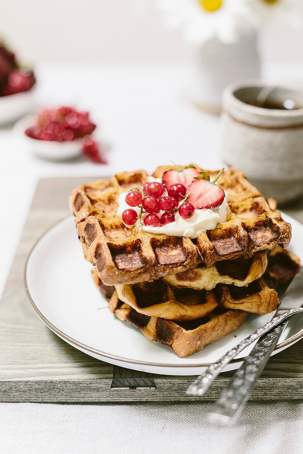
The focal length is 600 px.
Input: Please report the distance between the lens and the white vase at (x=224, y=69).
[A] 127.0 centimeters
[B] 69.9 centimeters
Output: B
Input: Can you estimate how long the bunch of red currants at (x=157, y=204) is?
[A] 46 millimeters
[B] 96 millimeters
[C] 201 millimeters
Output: A
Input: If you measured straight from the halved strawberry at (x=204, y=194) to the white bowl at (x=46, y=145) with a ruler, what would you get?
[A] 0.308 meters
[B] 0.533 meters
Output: A
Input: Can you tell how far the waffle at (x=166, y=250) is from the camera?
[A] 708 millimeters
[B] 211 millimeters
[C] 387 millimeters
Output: C
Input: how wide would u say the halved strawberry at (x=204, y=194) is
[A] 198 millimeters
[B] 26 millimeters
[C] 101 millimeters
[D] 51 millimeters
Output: B
